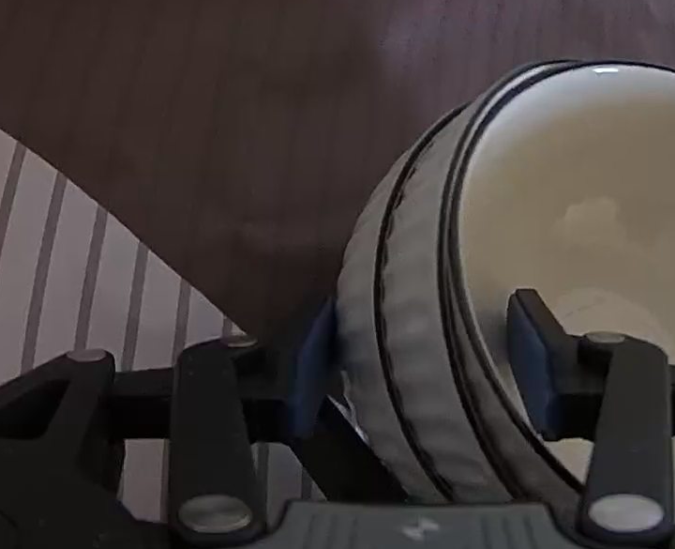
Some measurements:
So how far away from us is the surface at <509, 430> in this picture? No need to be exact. 11 cm
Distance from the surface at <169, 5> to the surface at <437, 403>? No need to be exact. 14 cm
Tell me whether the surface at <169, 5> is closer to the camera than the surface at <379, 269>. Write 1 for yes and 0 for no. 0
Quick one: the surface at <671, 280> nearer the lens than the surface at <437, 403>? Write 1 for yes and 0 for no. 0
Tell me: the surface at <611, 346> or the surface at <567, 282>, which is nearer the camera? the surface at <611, 346>
